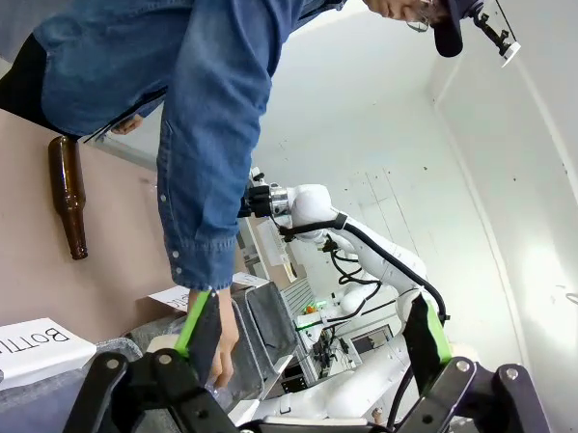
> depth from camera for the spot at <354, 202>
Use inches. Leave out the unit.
137
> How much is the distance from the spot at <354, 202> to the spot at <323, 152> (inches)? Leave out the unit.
24
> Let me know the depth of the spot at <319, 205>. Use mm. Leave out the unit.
888
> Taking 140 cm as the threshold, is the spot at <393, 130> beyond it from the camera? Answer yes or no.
Yes
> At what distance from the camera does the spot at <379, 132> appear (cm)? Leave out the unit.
351
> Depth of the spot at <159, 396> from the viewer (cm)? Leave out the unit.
9
